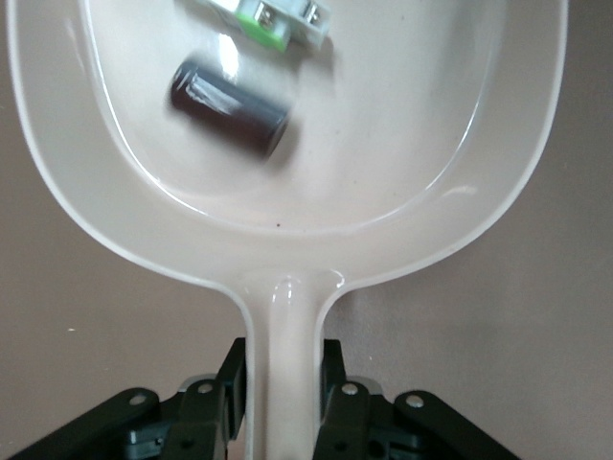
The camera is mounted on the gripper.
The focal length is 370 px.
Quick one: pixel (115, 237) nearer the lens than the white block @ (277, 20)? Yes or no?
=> Yes.
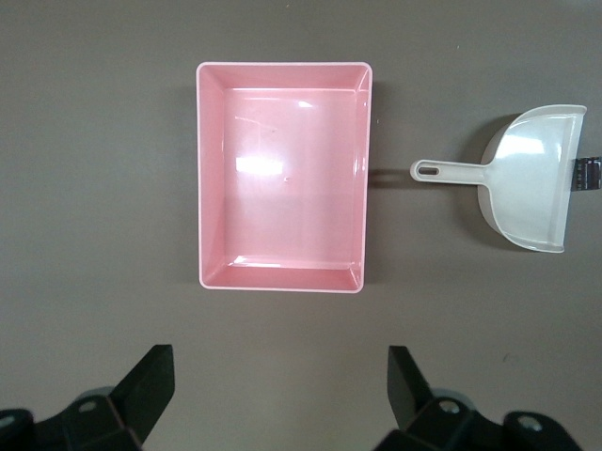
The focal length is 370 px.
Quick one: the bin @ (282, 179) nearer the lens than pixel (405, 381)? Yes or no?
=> No.
